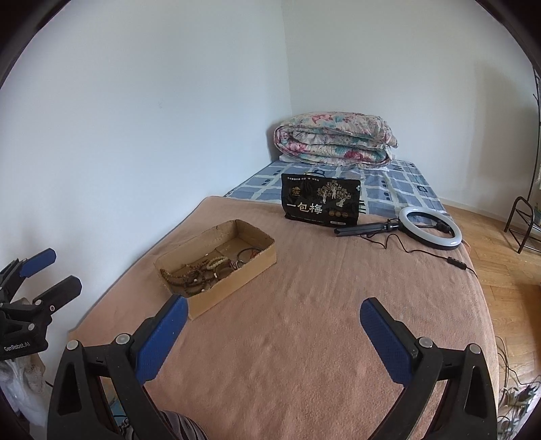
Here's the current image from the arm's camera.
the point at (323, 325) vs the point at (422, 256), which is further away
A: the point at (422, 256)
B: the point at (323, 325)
A: the point at (422, 256)
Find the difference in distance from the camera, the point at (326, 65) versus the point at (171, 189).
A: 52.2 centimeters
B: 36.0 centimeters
A: 52.2 centimeters
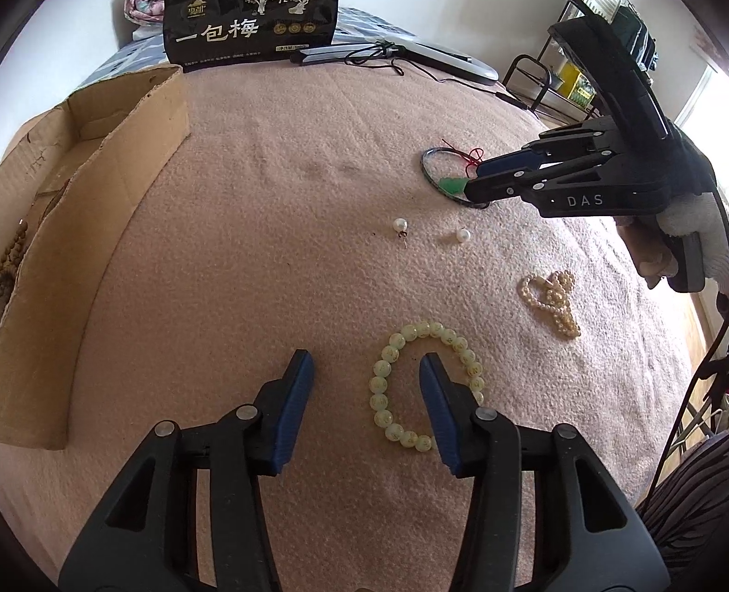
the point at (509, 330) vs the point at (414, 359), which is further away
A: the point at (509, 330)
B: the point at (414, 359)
A: the point at (509, 330)
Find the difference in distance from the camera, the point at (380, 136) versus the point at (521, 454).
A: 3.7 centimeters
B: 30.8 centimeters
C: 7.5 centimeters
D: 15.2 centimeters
D: 15.2 centimeters
